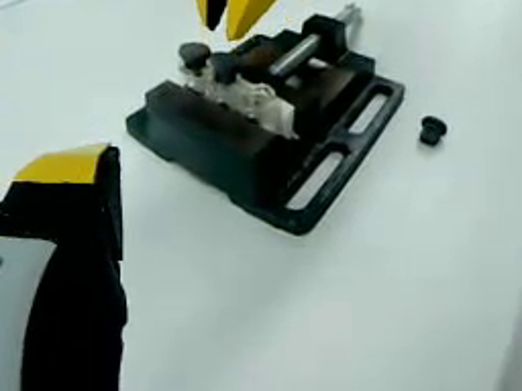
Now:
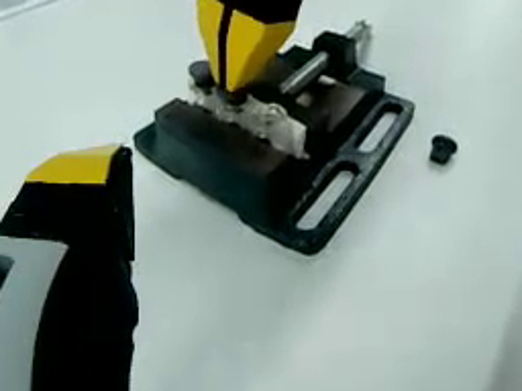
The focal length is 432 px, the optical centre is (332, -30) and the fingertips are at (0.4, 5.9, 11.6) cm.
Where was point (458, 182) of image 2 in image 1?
[449, 164]
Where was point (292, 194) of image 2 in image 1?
[282, 174]
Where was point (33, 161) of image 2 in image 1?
[22, 162]
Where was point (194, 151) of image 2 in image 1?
[184, 132]
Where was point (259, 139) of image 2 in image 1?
[248, 119]
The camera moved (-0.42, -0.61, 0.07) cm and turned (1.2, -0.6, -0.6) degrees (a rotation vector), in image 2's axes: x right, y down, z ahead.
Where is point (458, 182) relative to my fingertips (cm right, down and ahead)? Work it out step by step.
In image 1: (449, 164)
Lens distortion: too large to triangulate
Depth by eye ≈ 23.8 cm
Right of the camera ≈ 7.9 cm
Down from the camera ≈ 13.3 cm
From the fingertips = (right, down, depth) - fingertips = (7.9, 13.3, 23.8) - (0.4, 5.9, 11.6) = (7.5, 7.4, 12.2) cm
Between the fingers? no
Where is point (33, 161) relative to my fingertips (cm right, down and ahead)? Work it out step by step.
In image 1: (22, 162)
Lens distortion: too large to triangulate
Depth by eye ≈ 20.1 cm
Right of the camera ≈ -18.6 cm
Down from the camera ≈ 11.9 cm
From the fingertips = (right, down, depth) - fingertips = (-18.6, 11.9, 20.1) - (0.4, 5.9, 11.6) = (-19.0, 6.0, 8.5) cm
Between the fingers? no
